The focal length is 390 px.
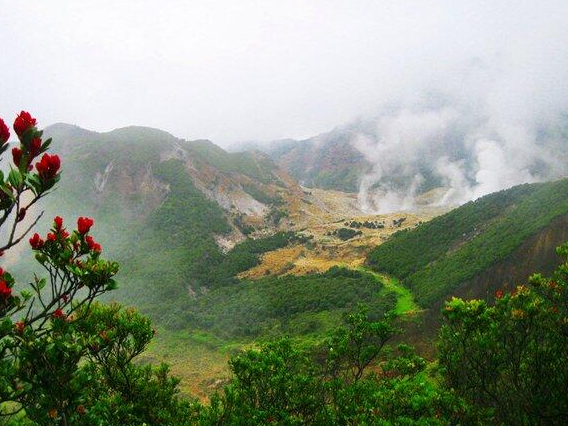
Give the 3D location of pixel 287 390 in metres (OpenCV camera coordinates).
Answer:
(0.11, 4.77, 10.75)

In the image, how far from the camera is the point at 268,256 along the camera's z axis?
3108 inches

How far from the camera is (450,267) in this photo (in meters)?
50.4

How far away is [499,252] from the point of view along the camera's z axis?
45.9 metres

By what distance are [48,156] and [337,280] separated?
56.2m

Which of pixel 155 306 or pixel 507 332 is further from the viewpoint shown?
pixel 155 306

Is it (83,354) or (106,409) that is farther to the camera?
(106,409)

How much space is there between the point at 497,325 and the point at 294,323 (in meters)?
38.8

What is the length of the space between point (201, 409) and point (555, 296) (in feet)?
30.7

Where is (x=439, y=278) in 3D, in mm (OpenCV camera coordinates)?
(19533, 8210, 48899)

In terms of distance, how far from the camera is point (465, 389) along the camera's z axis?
1115 cm

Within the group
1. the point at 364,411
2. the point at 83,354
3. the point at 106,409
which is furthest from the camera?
the point at 364,411

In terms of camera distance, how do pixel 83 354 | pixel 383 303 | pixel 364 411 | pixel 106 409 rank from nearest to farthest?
pixel 83 354 < pixel 106 409 < pixel 364 411 < pixel 383 303

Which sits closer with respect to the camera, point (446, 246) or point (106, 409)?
point (106, 409)

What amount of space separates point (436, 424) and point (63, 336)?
6342 mm

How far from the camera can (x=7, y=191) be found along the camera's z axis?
10.7ft

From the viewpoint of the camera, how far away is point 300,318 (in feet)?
157

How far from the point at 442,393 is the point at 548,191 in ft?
209

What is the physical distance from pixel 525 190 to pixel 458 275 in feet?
107

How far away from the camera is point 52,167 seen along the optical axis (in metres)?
3.46

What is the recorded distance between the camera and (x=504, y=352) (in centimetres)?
1013

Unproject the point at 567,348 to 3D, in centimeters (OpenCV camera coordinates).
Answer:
(651, 311, 892)

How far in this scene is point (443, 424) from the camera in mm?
7600
